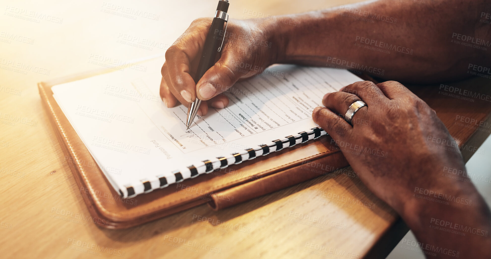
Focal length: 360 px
How long is the spiral bound notebook, as best you can tell?
[A] 13.1 centimetres
[B] 27.0 centimetres
Answer: [B] 27.0 centimetres
How long is the pen clip, as best you can tell?
[A] 2.2 centimetres
[B] 1.2 centimetres
[C] 3.8 centimetres
[D] 0.7 centimetres
Answer: [C] 3.8 centimetres
Please tell me the depth of the pen clip as seen from the camera.
[A] 36.9 centimetres
[B] 67.7 centimetres
Answer: [A] 36.9 centimetres
From this vantage point, how far off is the black pen barrel?
[A] 11.3 centimetres
[B] 36.2 centimetres
[C] 6.3 centimetres
[D] 20.3 centimetres
Answer: [B] 36.2 centimetres
